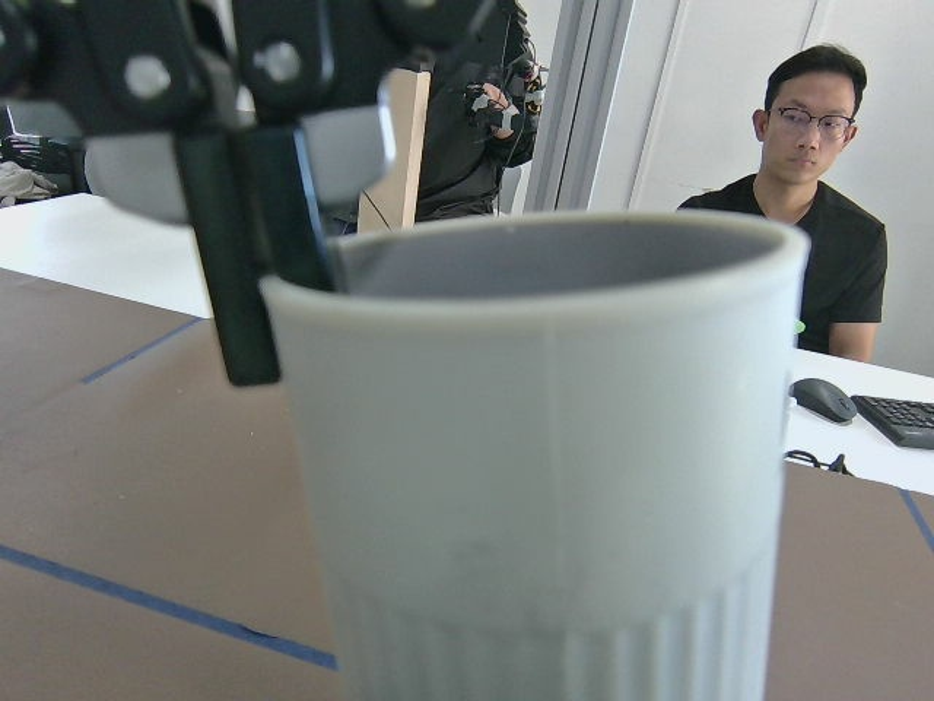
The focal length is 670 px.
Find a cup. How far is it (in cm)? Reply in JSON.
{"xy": [536, 400], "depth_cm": 10.5}
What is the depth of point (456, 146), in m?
1.573
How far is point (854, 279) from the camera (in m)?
1.378
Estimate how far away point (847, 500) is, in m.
0.655
